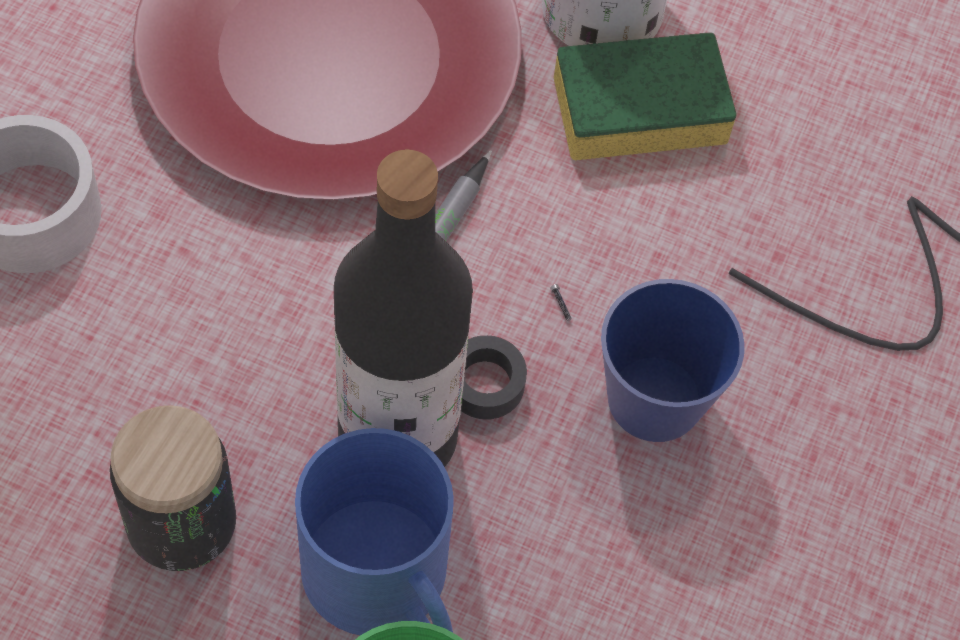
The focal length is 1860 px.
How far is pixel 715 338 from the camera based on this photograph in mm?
1163

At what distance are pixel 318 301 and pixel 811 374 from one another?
12.81 inches

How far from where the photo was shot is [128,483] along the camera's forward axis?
1041mm

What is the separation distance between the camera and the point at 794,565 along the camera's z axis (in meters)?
1.15

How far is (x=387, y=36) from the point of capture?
1319 millimetres

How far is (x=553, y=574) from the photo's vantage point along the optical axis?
3.738 ft

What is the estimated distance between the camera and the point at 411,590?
1061 mm

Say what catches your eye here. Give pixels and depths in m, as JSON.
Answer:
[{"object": "cup", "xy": [668, 356], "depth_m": 1.206}]

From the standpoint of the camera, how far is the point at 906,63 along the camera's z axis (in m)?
1.34

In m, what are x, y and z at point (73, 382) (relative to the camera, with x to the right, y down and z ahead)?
(-0.258, 0.040, 1.183)

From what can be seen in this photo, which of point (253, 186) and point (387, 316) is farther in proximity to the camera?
point (253, 186)

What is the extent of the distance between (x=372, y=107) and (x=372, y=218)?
0.09 m

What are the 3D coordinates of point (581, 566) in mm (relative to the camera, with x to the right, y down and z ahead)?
(62, 151, 1143)

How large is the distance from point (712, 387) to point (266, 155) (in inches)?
13.37

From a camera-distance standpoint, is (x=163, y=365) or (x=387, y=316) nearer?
(x=387, y=316)

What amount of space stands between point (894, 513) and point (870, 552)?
0.03 m

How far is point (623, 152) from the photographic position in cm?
128.1
